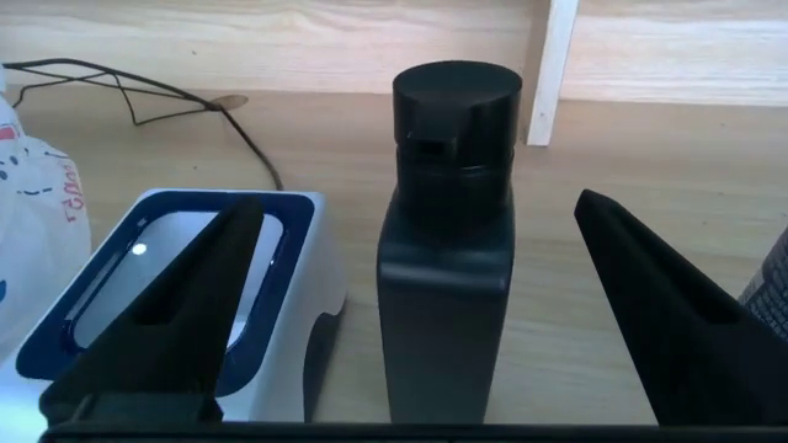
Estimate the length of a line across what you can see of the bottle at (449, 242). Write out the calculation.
Real span ≈ 3.5 cm
Endpoints: (380, 239), (514, 245)
Span in the image = √((514 − 380)² + (245 − 239)²) = 134 px
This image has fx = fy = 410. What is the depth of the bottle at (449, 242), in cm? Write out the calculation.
Depth = focal length × real span / span in the image = 410 × 3.5 / 134 = 10.7 cm
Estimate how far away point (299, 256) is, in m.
0.156
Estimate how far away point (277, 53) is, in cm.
44.8
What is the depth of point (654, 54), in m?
0.361
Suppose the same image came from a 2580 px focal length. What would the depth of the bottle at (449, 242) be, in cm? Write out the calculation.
Depth = focal length × real span / span in the image = 2580 × 3.5 / 134 = 67.4 cm
